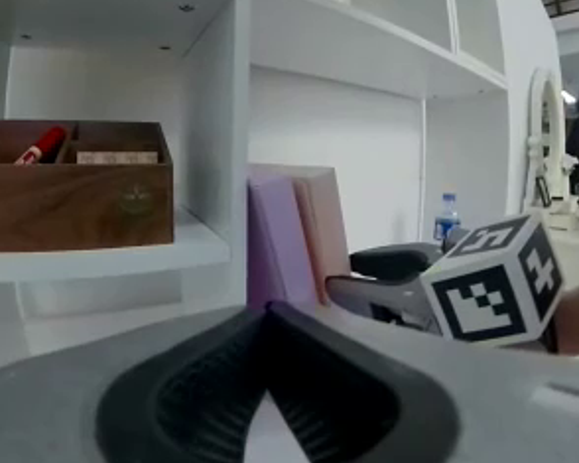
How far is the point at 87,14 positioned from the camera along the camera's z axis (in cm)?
21.4

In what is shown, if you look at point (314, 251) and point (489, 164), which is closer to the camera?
point (314, 251)

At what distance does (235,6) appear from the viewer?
20.8 cm

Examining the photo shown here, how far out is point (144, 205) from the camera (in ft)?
0.77

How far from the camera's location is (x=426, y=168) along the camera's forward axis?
827 millimetres

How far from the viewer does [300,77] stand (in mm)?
559

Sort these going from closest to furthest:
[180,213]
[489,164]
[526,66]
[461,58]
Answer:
[180,213], [461,58], [489,164], [526,66]

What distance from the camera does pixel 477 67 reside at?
1.559ft

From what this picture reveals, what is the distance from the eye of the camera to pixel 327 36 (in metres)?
0.35

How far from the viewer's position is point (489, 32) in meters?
0.56

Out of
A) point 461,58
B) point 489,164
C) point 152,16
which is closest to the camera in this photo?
point 152,16

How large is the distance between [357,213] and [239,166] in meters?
0.53

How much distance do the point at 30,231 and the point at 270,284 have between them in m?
0.21

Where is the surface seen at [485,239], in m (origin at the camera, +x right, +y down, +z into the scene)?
(0.141, 0.011, 0.200)

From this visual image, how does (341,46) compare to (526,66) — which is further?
(526,66)

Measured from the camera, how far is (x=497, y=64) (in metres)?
0.57

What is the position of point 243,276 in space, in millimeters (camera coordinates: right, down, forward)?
(-42, 42, 275)

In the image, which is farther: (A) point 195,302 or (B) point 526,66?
(B) point 526,66

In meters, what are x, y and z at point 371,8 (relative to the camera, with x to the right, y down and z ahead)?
(0.189, -0.470, 0.520)

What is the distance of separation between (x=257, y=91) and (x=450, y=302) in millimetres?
482

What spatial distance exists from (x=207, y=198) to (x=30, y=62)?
0.33m

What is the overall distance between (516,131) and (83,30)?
162.8 cm

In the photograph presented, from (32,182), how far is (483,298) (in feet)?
1.08
